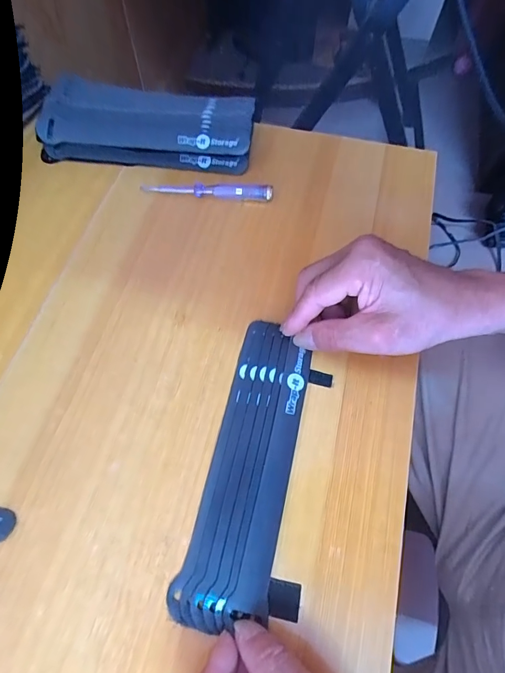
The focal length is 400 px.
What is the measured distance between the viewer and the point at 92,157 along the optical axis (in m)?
0.39

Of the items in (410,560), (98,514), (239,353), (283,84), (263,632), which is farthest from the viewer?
(283,84)

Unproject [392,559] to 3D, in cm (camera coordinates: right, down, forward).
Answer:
(8.6, 13.8, 24.4)

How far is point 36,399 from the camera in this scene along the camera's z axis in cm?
29.0

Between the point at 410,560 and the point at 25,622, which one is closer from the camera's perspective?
the point at 25,622

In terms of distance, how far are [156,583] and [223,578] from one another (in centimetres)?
4.1

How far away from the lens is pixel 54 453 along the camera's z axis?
0.897ft

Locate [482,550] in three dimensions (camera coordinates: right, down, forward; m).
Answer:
(0.198, 0.184, 0.341)

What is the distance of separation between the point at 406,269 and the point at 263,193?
16.8cm

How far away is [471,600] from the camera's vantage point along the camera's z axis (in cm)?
32.8

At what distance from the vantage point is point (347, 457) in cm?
26.9

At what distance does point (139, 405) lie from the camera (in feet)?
0.94

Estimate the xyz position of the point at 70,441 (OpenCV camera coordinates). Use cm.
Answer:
(-12.7, 7.3, 27.6)

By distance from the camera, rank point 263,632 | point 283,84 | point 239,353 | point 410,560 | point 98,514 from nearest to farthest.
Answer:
point 263,632 → point 98,514 → point 239,353 → point 410,560 → point 283,84

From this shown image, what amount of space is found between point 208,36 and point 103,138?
1.09m

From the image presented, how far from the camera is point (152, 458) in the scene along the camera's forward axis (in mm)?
271

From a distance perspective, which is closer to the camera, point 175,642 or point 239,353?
point 175,642

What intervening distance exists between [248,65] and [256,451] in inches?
49.03

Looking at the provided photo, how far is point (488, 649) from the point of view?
0.30 meters

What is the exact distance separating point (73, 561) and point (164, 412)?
10.4cm

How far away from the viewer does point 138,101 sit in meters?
0.40

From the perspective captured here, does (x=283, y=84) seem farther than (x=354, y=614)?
Yes

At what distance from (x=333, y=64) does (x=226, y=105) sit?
924 millimetres
